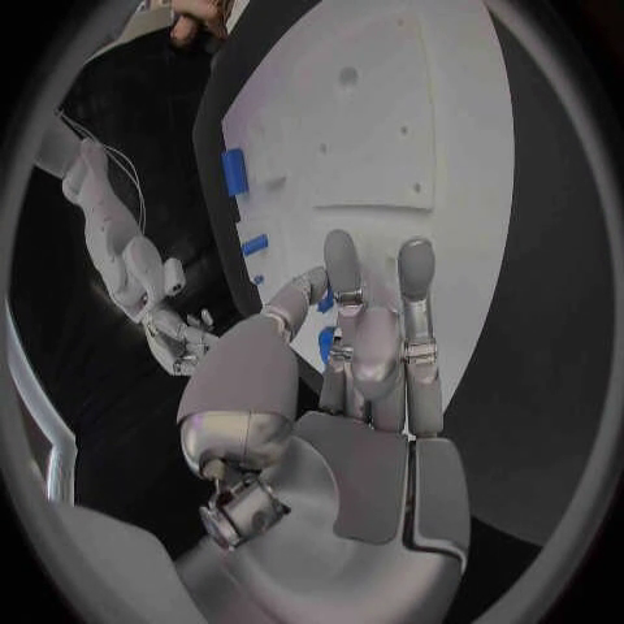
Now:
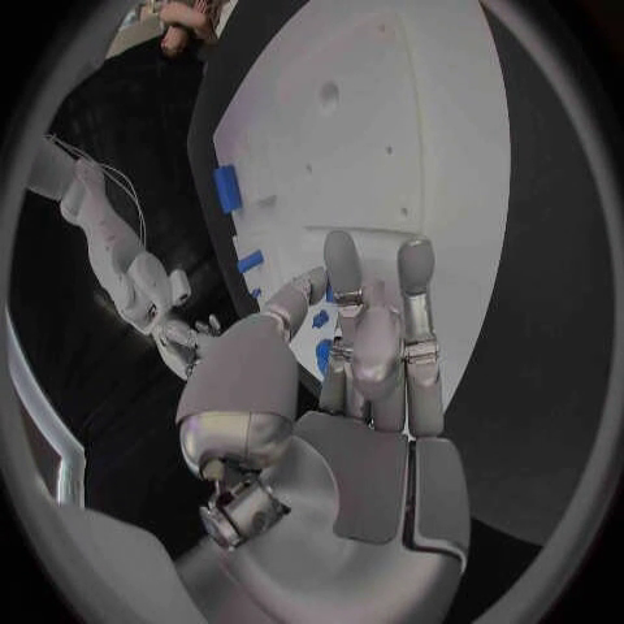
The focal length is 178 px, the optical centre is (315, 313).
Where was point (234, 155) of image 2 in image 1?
[244, 138]
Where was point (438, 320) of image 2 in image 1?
[448, 299]
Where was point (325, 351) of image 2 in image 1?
[328, 340]
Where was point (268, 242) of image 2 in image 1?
[274, 226]
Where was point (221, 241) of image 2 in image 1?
[223, 228]
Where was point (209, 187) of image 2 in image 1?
[214, 174]
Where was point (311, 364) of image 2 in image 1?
[313, 355]
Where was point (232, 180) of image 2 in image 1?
[239, 163]
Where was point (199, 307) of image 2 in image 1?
[193, 299]
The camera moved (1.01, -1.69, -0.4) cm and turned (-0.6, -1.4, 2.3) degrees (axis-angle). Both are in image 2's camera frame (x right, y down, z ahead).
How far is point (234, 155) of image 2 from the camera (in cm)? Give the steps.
Same point in image 1: (244, 138)
Lens distortion: too large to triangulate
Depth ~ 20.1 cm
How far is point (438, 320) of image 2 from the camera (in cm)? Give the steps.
Same point in image 1: (448, 299)
Lens distortion: too large to triangulate
Depth ~ 11.0 cm
